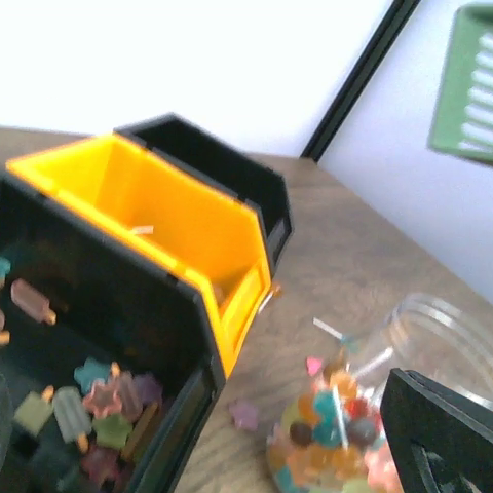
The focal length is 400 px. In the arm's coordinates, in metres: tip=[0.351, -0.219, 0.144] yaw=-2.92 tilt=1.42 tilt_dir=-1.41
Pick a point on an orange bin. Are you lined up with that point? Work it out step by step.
Orange bin: pixel (202, 235)
Where the gripper would land, going straight down: below the image
Error right in the image ≈ 0.042 m
Error up in the image ≈ 0.224 m
Image right, in the arm's axes = (cos(yaw), sin(yaw)) = (cos(-2.92), sin(-2.92)) = (-0.976, -0.220)
Image up, in the arm's axes = (-sin(yaw), cos(yaw)) = (0.220, -0.976)
Move = error right * image right + error up * image up = 0.042 * (-0.976, -0.220) + 0.224 * (0.220, -0.976) = (0.008, -0.228) m
New position = tip + move = (0.351, -0.219) + (0.008, -0.228) = (0.359, -0.447) m
Distance to move = sqrt(0.008^2 + (-0.228)^2) = 0.228 m
Lined up (within 0.02 m)? 0.228 >= 0.02, so no
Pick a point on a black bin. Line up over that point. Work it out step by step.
Black bin: pixel (171, 136)
Where the gripper would land, going straight down: below the image
Error right in the image ≈ -0.001 m
Error up in the image ≈ 0.368 m
Image right, in the arm's axes = (cos(yaw), sin(yaw)) = (cos(-2.92), sin(-2.92)) = (-0.976, -0.220)
Image up, in the arm's axes = (-sin(yaw), cos(yaw)) = (0.220, -0.976)
Move = error right * image right + error up * image up = -0.001 * (-0.976, -0.220) + 0.368 * (0.220, -0.976) = (0.082, -0.359) m
New position = tip + move = (0.351, -0.219) + (0.082, -0.359) = (0.433, -0.578) m
Distance to move = sqrt(0.082^2 + (-0.359)^2) = 0.368 m
Lined up to begin with (within 0.02 m)? 0.368 >= 0.02, so no
